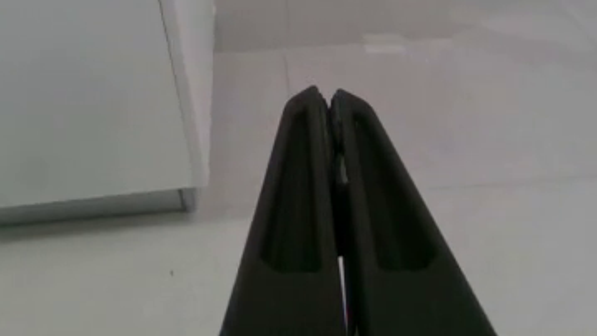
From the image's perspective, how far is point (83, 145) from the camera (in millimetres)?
771

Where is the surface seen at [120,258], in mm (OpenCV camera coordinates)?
(-291, 148, 893)

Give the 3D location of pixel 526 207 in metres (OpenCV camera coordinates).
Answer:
(0.394, 0.068, 0.953)

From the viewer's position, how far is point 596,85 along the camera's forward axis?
46.08 inches

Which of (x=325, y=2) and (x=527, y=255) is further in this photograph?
(x=325, y=2)

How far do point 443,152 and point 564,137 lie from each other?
0.247 metres

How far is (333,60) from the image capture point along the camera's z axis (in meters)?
1.253

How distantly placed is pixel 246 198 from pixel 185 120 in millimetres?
250

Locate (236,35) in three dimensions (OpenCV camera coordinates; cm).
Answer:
(-15.4, -32.7, 132.2)

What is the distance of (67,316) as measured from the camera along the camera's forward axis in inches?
32.56

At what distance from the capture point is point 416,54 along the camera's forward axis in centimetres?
125.7

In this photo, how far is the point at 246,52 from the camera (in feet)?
4.236

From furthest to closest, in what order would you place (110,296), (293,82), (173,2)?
(293,82) → (110,296) → (173,2)

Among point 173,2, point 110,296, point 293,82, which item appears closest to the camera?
point 173,2

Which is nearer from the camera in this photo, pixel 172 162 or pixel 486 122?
pixel 172 162

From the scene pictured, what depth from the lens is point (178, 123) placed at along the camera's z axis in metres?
0.757

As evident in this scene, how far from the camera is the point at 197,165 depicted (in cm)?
82.3

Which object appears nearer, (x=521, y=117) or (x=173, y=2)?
(x=173, y=2)

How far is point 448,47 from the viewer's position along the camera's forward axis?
1.274m

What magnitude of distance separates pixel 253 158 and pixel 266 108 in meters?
0.146

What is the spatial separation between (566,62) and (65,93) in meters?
1.066

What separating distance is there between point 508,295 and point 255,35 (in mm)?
830

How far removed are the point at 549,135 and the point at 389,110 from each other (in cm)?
31.5
